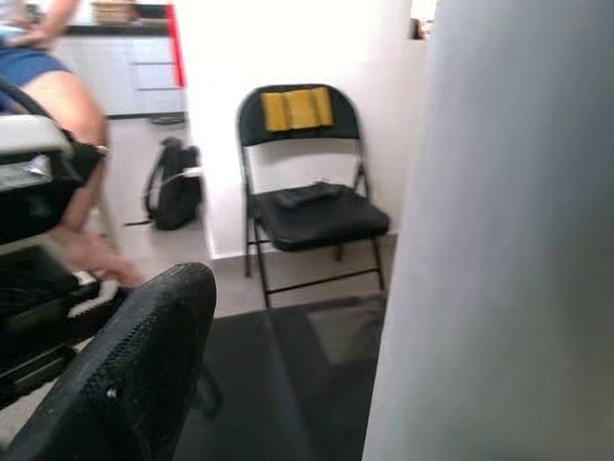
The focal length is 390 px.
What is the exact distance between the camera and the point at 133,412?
0.062 m

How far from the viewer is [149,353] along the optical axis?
6.7 centimetres

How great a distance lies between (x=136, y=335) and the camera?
0.067m

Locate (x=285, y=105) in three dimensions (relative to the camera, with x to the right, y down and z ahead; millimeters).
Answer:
(-62, -346, 1108)

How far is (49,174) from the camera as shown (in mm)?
152

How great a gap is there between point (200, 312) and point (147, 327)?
15 millimetres

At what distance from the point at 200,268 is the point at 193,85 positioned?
1.116 m

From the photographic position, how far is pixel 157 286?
0.258ft

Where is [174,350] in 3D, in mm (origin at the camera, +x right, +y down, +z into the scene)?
(-25, 23, 74)

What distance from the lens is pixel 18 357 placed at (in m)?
0.158

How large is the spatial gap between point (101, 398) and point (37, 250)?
139mm

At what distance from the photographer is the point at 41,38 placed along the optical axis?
0.935 metres

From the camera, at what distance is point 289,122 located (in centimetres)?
113.2

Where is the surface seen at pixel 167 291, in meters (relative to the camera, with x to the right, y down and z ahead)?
(-0.028, 0.013, 0.077)

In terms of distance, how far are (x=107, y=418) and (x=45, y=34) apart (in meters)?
1.174

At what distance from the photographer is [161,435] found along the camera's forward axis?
6.9cm

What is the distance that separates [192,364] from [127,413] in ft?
0.066
